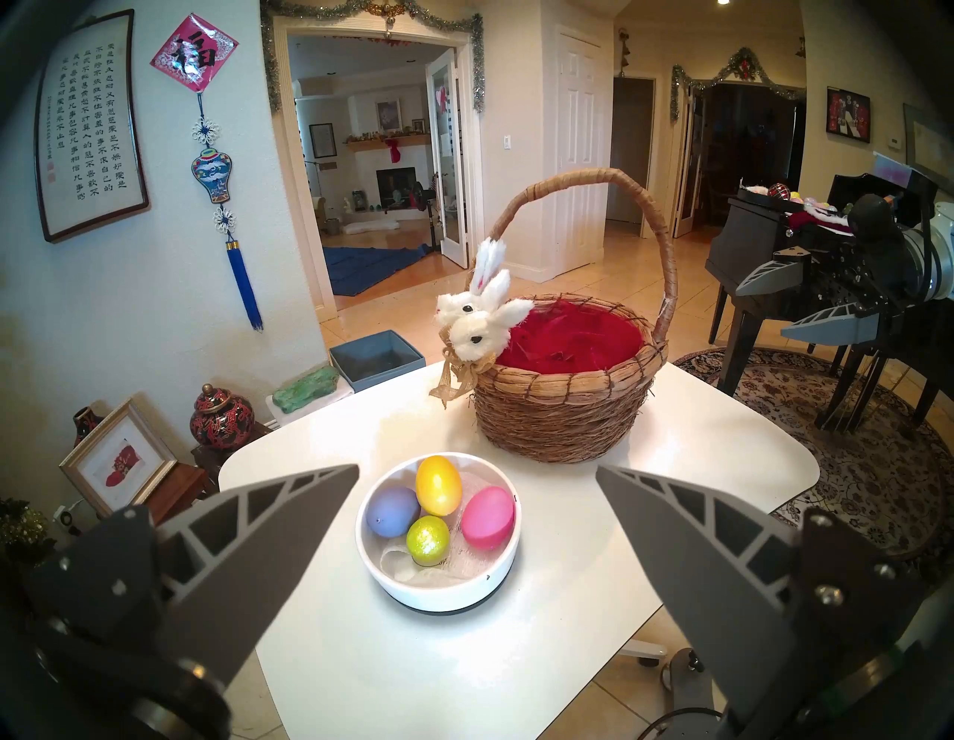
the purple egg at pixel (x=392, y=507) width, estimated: 4.5 cm.
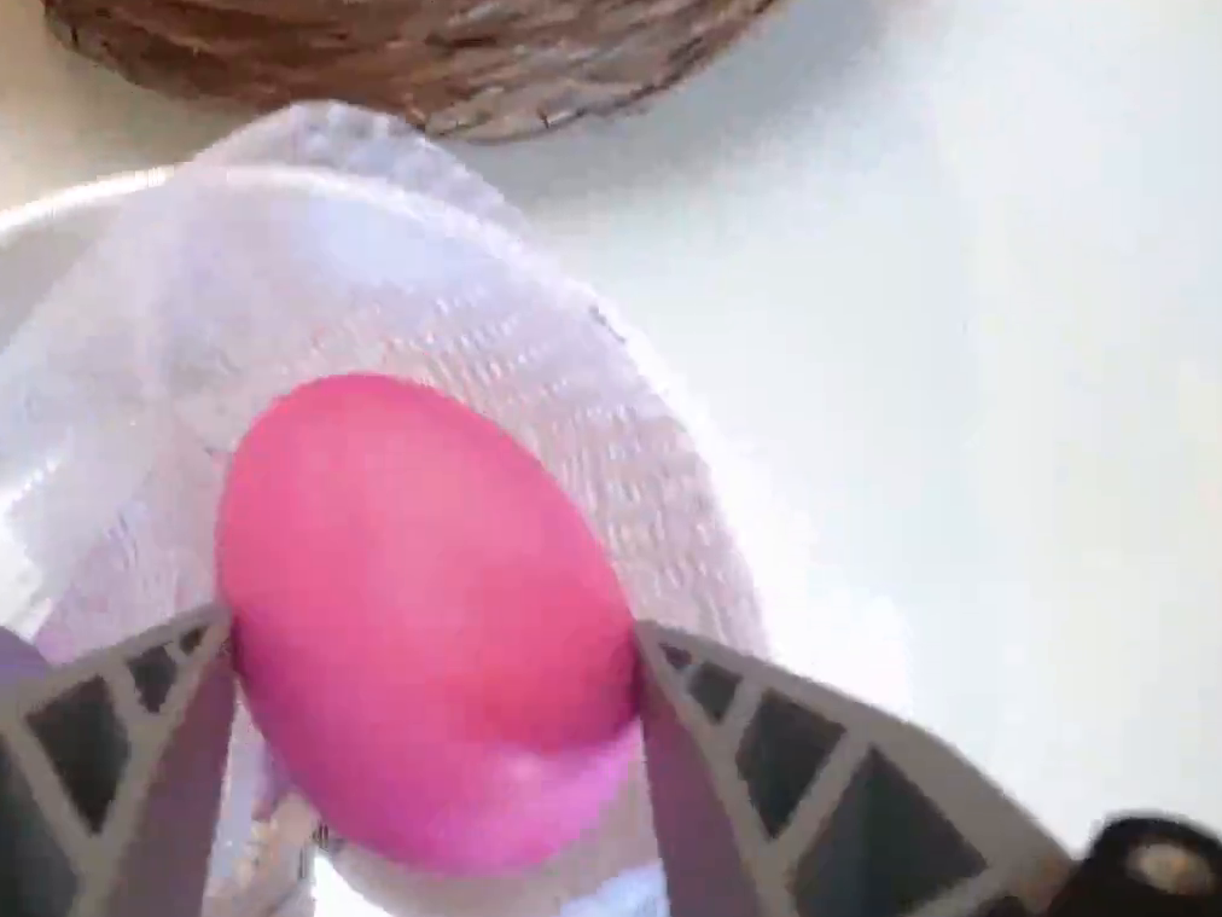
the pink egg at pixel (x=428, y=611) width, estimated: 4.0 cm.
